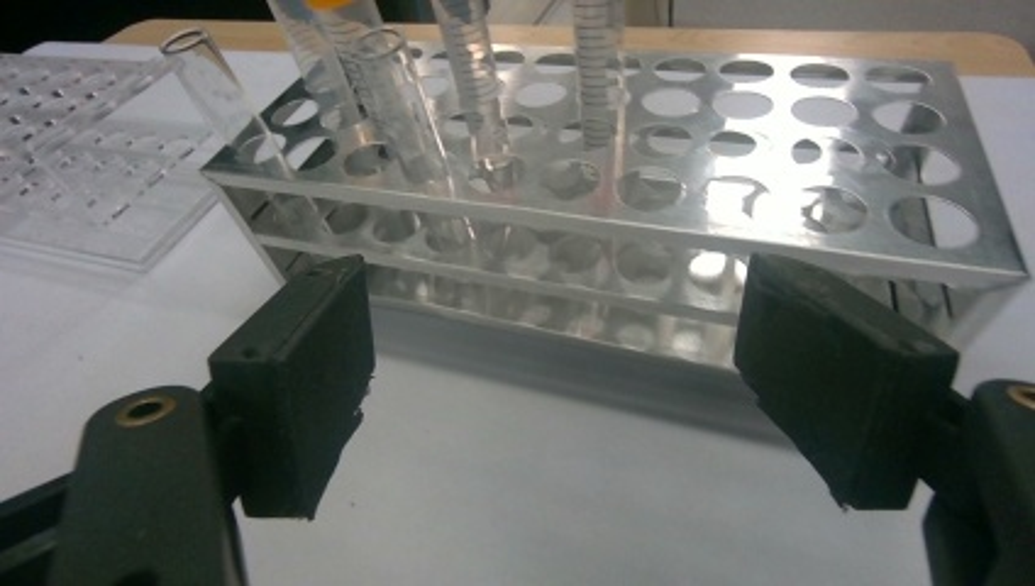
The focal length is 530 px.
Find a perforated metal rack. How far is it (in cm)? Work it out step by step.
Pixel: (806, 157)
Edge pixels: (224, 191), (1007, 220)
Span in pixels = sqrt((1007 - 224)^2 + (220 - 191)^2) = 784 px
Real span: about 24.2 cm
Depth = focal length * real span / span in pixels = 530 * 24.2 / 784 = 16.4 cm
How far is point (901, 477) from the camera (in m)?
0.074
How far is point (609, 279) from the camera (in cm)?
16.5
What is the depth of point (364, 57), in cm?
16.5
